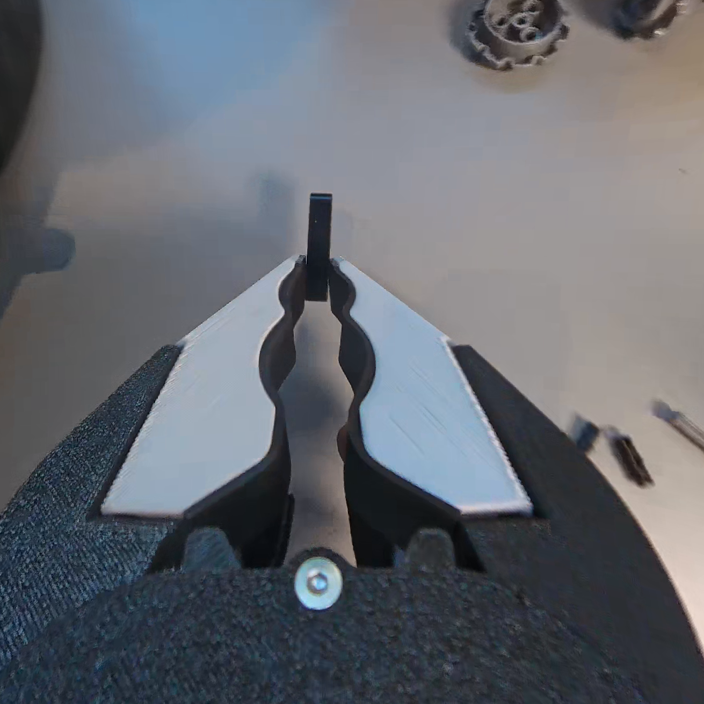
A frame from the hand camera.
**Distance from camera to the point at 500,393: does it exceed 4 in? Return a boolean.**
False

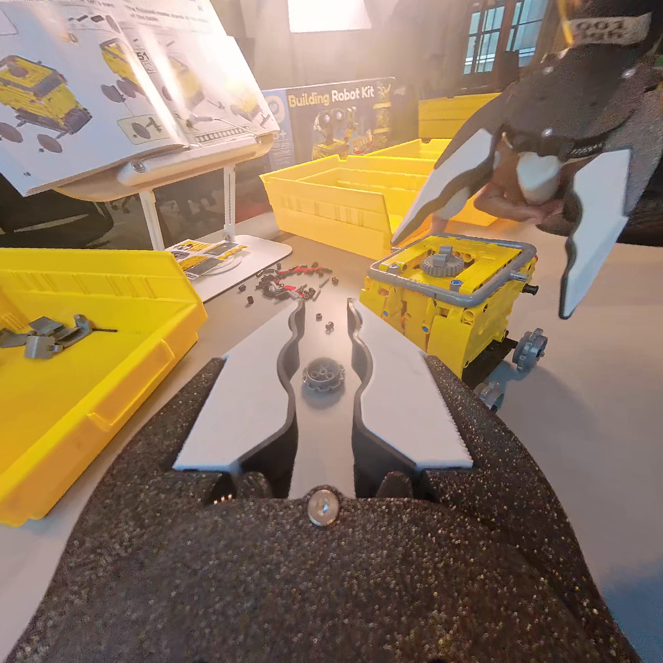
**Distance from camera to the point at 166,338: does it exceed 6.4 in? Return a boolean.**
True

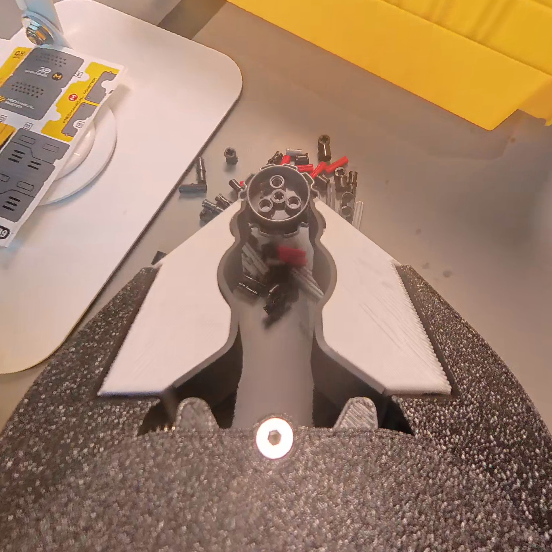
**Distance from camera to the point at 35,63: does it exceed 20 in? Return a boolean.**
False

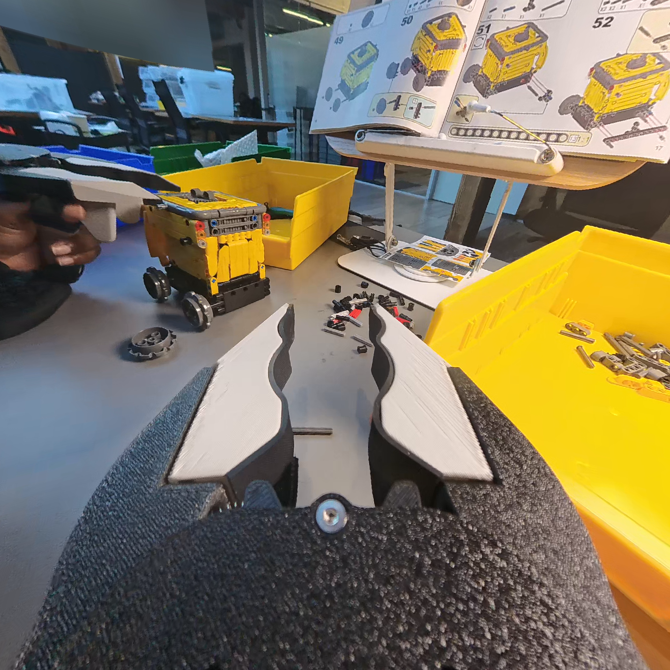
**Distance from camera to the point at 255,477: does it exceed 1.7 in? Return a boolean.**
True

